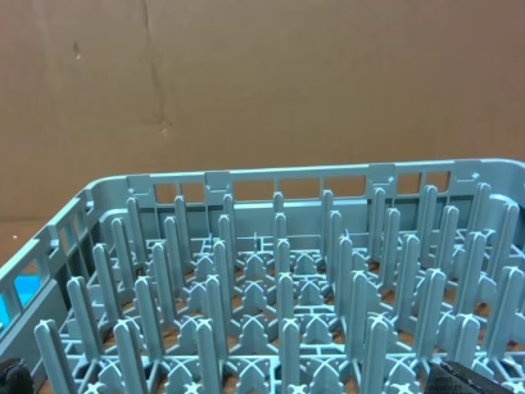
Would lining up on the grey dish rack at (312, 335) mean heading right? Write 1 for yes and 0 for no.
1
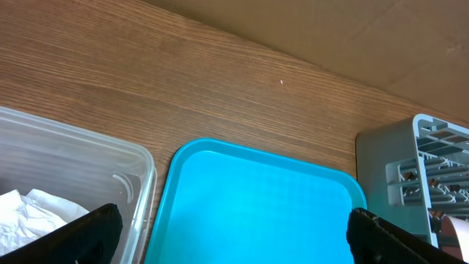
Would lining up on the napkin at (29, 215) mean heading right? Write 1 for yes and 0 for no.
0
